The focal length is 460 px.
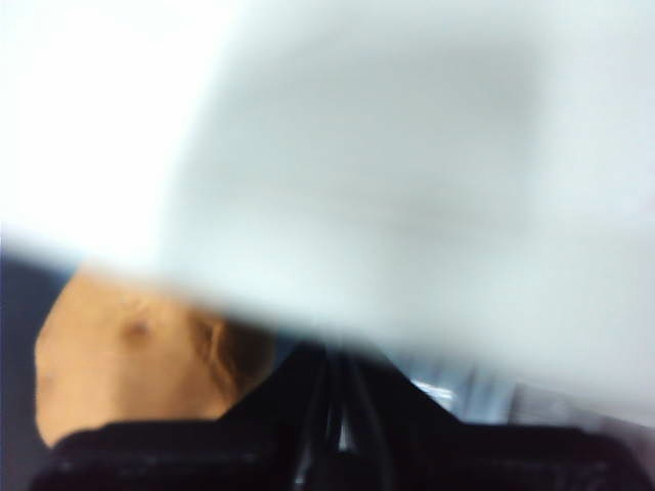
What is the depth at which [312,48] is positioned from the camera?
0.206 m

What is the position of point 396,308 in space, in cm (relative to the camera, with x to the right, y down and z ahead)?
(2.6, 2.8, 20.0)

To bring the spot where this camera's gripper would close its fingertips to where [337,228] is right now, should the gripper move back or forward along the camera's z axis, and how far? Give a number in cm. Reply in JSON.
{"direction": "forward", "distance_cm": 6.9}

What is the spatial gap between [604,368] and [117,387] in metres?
0.182

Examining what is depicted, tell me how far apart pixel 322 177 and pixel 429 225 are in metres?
0.051

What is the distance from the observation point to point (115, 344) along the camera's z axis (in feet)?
0.423

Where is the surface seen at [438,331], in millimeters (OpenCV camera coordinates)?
(44, 38, 198)

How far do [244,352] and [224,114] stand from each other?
117 mm

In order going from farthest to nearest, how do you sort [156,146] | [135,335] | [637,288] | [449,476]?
1. [156,146]
2. [637,288]
3. [135,335]
4. [449,476]

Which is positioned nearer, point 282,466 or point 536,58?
point 282,466

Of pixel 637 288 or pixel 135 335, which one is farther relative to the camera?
pixel 637 288

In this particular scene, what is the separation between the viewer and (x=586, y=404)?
19.1 centimetres

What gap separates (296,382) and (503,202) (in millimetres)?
136

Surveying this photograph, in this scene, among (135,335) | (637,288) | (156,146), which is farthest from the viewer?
(156,146)

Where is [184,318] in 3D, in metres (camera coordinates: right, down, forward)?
(-0.043, 0.021, 0.131)

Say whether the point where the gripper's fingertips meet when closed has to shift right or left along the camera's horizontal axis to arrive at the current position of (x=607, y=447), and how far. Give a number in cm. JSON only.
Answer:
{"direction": "right", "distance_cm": 3.3}

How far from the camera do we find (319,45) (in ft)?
0.676

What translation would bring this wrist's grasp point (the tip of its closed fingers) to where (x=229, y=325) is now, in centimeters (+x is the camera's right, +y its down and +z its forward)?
(-3.2, -0.1, 0.7)

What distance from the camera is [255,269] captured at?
0.207m

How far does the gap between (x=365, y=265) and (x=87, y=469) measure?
155 mm

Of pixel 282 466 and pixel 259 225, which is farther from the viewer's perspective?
pixel 259 225

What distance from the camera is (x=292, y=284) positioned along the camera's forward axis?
0.205m

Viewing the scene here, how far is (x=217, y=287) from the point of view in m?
0.209

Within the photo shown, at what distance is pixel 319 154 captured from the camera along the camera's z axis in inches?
8.03

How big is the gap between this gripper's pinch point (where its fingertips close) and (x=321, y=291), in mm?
70

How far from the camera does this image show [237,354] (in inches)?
5.43

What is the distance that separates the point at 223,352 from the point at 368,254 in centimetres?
8.7
